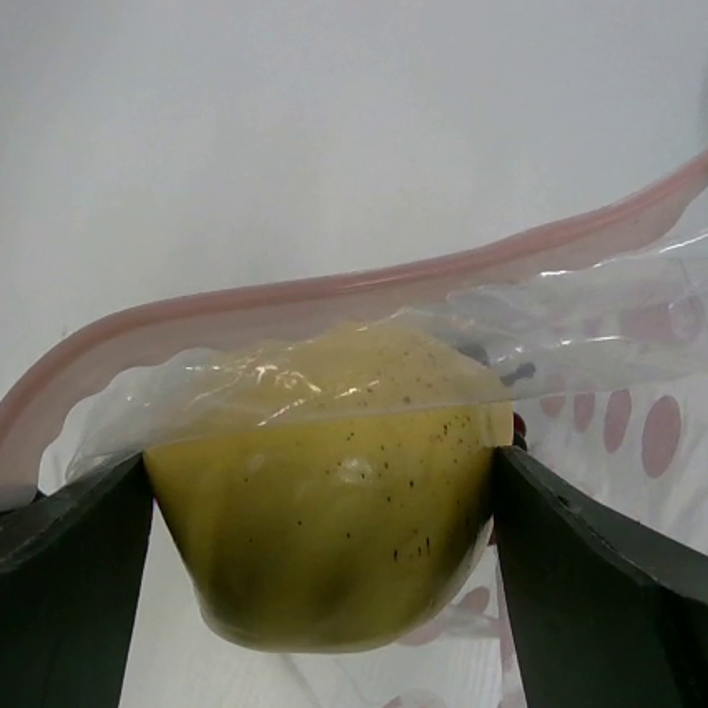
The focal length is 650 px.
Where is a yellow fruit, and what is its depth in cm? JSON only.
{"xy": [328, 524], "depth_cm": 11.8}
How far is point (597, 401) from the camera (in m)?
0.36
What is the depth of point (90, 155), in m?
0.41
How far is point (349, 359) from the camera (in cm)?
13.2
